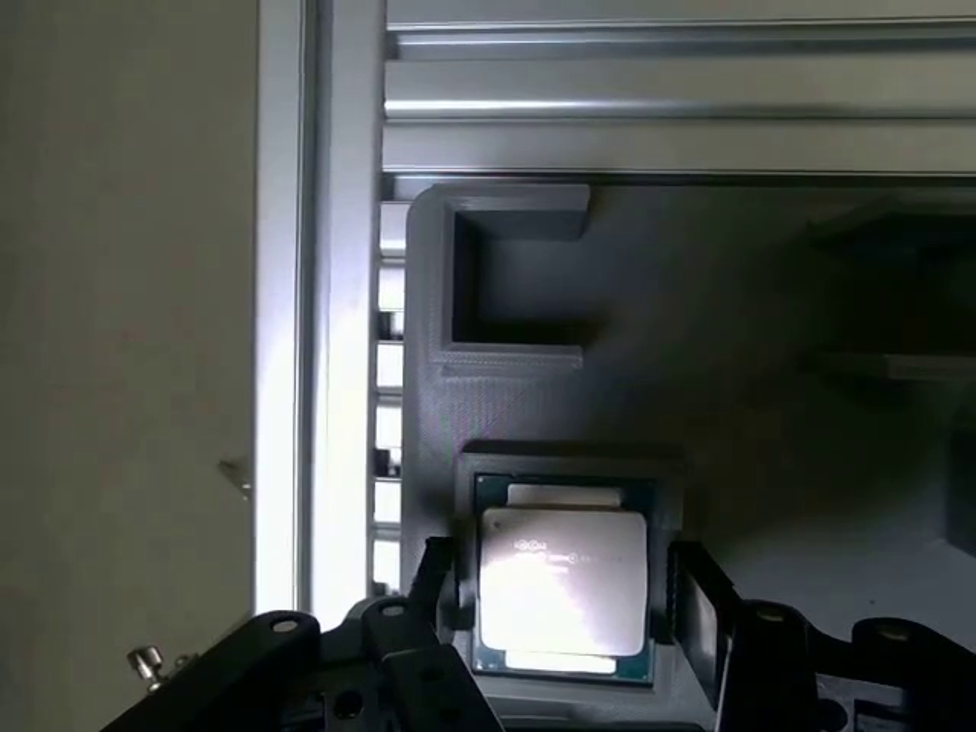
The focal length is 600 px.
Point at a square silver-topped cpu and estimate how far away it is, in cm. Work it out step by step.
Position in the image: (560, 572)
Edge pixels: (479, 580), (646, 583)
Apparent size = √((646 - 479)² + (583 - 580)²) = 167 px
Physical size ≈ 4.1 cm
Depth = focal length · physical size / apparent size = 600 · 4.1 / 167 = 14.7 cm
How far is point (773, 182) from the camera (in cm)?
15.7
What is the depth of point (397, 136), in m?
0.17
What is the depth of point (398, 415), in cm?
17.1
